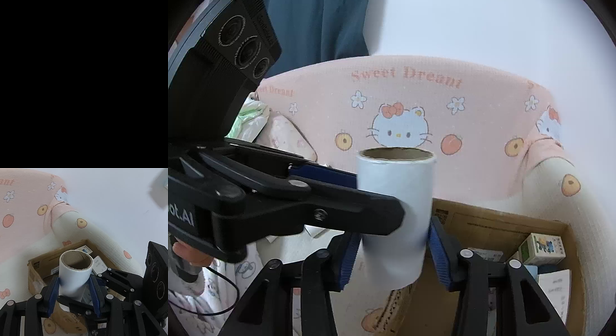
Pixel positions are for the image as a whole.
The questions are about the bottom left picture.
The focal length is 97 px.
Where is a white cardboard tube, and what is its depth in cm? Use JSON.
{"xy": [75, 276], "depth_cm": 10.9}
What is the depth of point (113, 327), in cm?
4.5
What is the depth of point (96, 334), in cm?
8.3
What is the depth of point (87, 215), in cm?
52.6
